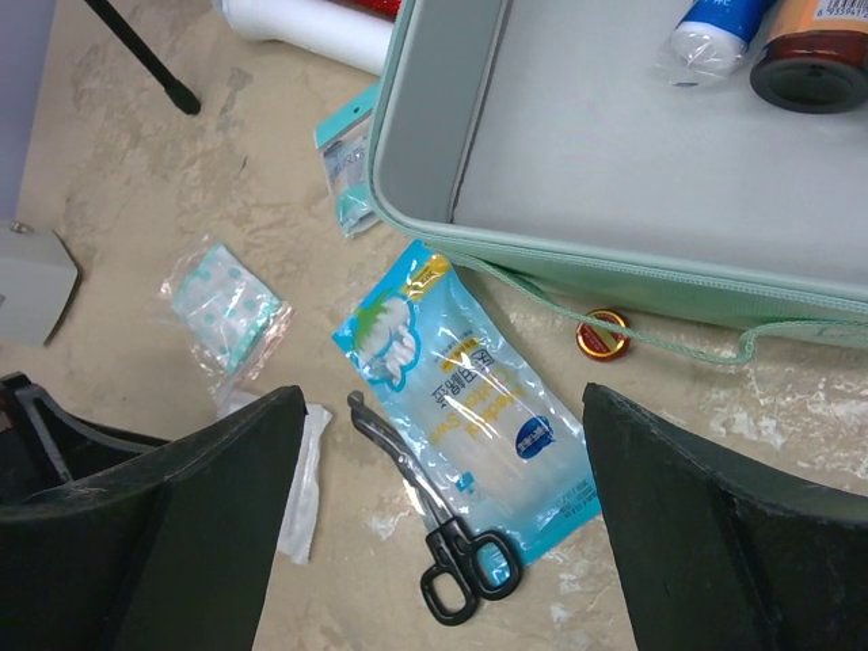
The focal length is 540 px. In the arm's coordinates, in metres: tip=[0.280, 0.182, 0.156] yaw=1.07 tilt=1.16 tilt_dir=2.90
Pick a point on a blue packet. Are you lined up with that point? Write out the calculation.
Blue packet: pixel (498, 444)
Where the gripper would land if lowered straight down: (580, 419)
Gap right in the image ≈ -0.040 m
Gap up in the image ≈ -0.012 m
Image right, in the arm's axes = (cos(yaw), sin(yaw)) = (cos(1.07), sin(1.07)) = (0.480, 0.877)
Image up, in the arm's axes = (-sin(yaw), cos(yaw)) = (-0.877, 0.480)
Move = gap right · image right + gap up · image up = -0.040 · (0.480, 0.877) + (-0.012) · (-0.877, 0.480) = (-0.009, -0.041) m
Goal = tip + move = (0.280, 0.182) + (-0.009, -0.041) = (0.271, 0.141) m
Length of the move = √((-0.009)² + (-0.041)²) = 0.042 m
Lined up (within 0.02 m)? 0.042 ≥ 0.02, so no
